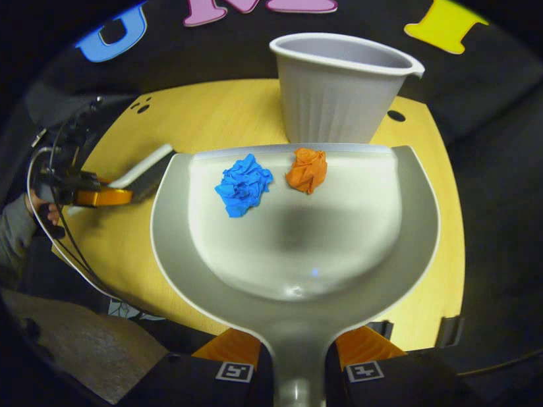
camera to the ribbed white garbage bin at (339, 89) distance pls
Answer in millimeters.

around 202 millimeters

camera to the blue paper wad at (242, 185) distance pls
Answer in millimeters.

around 174 millimeters

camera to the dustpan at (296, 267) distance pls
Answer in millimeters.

around 149 millimeters

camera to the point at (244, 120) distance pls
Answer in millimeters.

around 462 millimeters

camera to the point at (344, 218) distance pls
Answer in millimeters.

around 157 millimeters

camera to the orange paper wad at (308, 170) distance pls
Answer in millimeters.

around 165 millimeters

